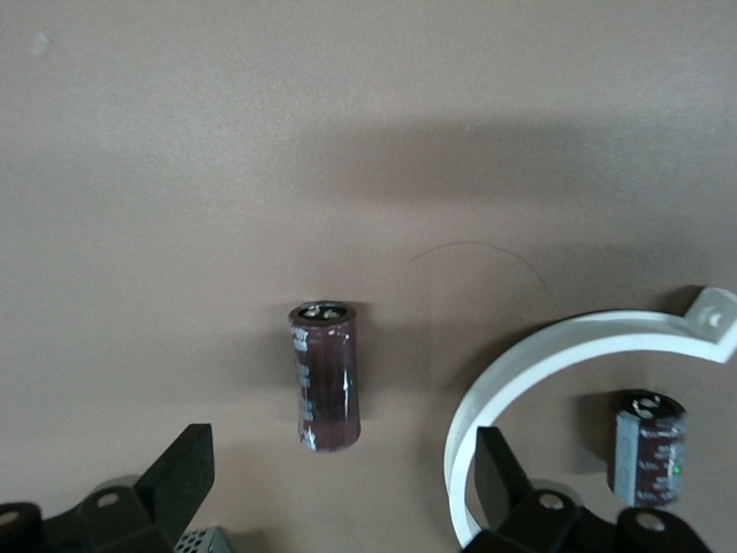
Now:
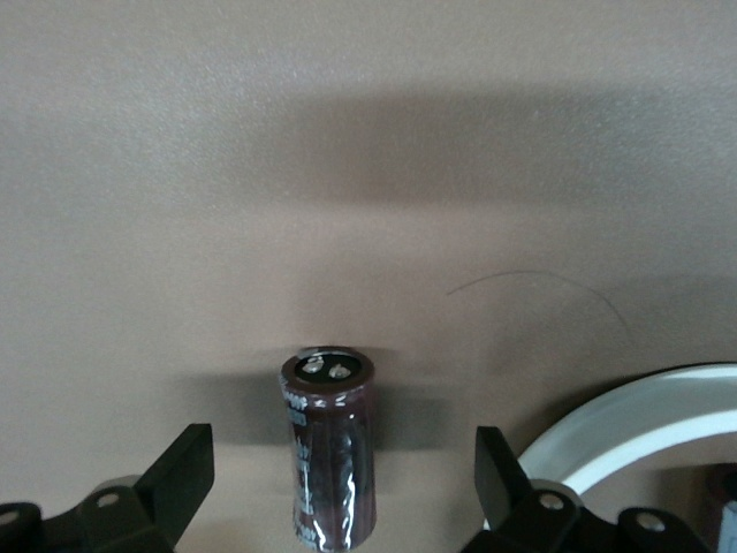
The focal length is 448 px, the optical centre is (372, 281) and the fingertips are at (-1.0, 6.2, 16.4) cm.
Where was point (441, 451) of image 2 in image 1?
[410, 381]
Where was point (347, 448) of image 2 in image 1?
[336, 367]
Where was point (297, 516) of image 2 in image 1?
[301, 426]
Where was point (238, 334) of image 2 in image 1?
[256, 293]
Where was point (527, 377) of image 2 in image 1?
[473, 323]
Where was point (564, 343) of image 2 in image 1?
[499, 296]
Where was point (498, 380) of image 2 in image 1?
[450, 326]
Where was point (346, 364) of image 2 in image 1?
[335, 310]
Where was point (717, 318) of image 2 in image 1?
[610, 276]
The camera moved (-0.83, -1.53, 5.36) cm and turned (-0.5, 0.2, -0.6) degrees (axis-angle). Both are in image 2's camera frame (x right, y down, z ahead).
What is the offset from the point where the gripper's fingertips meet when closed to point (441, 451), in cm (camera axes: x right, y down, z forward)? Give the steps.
Same point in image 1: (410, 381)
Lens distortion: small
Corrected for the turn = (410, 381) rotated by (0.5, -0.2, 0.6) degrees = (407, 377)
Shift in y = 377 − 451 = -74 px
Pixels from centre = 377 − 281 = 96 px
Depth = (focal length × move down − pixels from centre × move ahead) / shift = (448 × (-1.53) − 96 × 5.36) / (-74) = (-685.44 − 514.56) / (-74) = -1200 / (-74) = 16.2 cm
Right of the camera = (x − centre x) × depth / focal length = (441 − 372) × 16.2 / 448 = 2.5 cm
Down from the camera = (y − centre y) × depth / focal length = (451 − 281) × 16.2 / 448 = 6.1 cm
Offset = (right, down, depth) − fingertips = (2.5, 6.1, 16.2) − (-1.0, 6.2, 16.4) = (3.5, -0.1, -0.2) cm
Would closing now pinch that exact spot? maybe
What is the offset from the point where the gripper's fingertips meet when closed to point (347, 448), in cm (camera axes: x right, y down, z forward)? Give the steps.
Same point in image 1: (336, 367)
Lens distortion: small
Corrected for the turn = (336, 367) rotated by (0.5, -0.2, 0.6) degrees = (334, 363)
Shift in y = 363 − 448 = -85 px
Pixels from centre = 363 − 281 = 82 px
Depth = (focal length × move down − pixels from centre × move ahead) / shift = (448 × (-1.53) − 82 × 5.36) / (-85) = (-685.44 − 439.52) / (-85) = -1124.96 / (-85) = 13.2 cm
Right of the camera = (x − centre x) × depth / focal length = (347 − 372) × 13.2 / 448 = -0.7 cm
Down from the camera = (y − centre y) × depth / focal length = (448 − 281) × 13.2 / 448 = 4.9 cm
Offset = (right, down, depth) − fingertips = (-0.7, 4.9, 13.2) − (-1.0, 6.2, 16.4) = (0.3, -1.3, -3.2) cm
Would closing now pinch that exact spot? maybe
